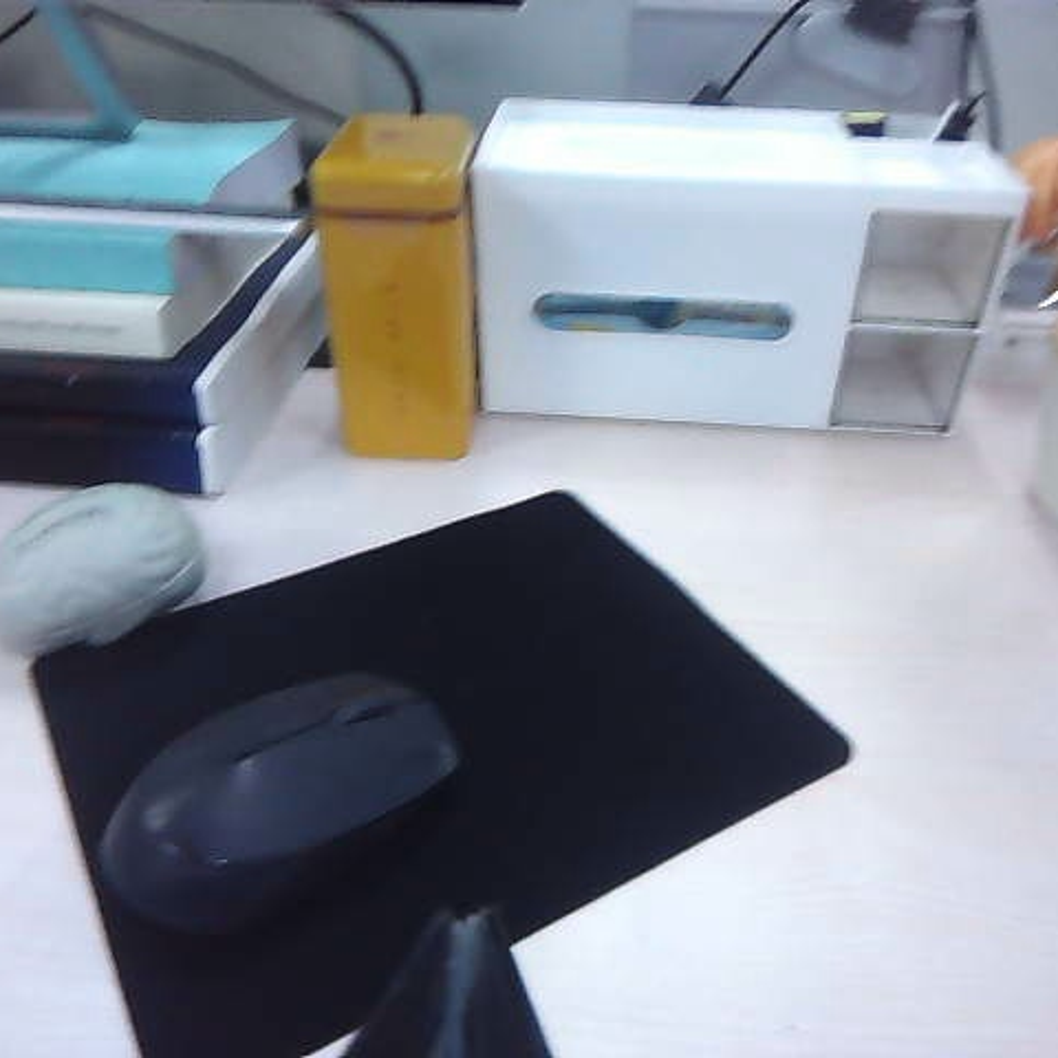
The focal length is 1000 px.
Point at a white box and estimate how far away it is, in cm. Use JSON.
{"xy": [684, 263], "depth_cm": 45.0}
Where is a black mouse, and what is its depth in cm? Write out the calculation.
Position in the image: (252, 810)
Edges: (112, 887), (435, 706)
Apparent span = sqrt((435 - 112)**2 + (887 - 706)**2) = 370 px
True span ~ 9.8 cm
Depth = focal length * true span / apparent span = 1000 * 9.8 / 370 = 26.5 cm
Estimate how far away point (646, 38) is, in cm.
56.3
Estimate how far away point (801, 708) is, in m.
0.340
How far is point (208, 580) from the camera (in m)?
0.392
